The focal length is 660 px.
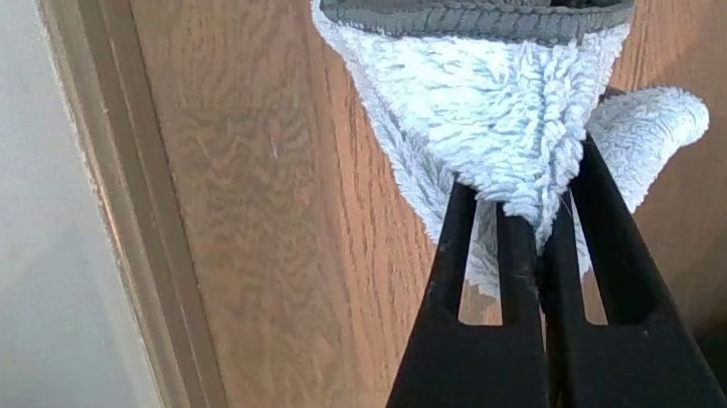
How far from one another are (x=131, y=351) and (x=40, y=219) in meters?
0.150

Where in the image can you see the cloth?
[480, 88]

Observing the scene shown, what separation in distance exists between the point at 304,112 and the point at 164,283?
17.6cm

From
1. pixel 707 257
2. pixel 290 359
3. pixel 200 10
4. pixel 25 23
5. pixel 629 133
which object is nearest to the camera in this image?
pixel 629 133

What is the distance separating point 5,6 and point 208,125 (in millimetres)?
164

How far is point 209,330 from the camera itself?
63.4 cm

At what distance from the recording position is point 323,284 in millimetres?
592

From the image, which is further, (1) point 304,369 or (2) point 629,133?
(1) point 304,369

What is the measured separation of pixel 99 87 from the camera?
17.67 inches

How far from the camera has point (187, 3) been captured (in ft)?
1.552

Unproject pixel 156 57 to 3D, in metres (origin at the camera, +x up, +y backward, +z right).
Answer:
(0.106, -0.498, -0.147)

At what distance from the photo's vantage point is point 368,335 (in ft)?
2.026

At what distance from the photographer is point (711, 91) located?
0.450 meters

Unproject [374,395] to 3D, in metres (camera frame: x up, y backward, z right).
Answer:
(-0.186, -0.658, 0.013)

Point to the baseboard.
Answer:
[97,88]

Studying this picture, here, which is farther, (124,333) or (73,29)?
(124,333)

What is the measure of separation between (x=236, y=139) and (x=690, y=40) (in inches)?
13.67

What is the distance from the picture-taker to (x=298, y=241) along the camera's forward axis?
57.1 cm

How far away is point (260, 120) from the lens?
515 mm
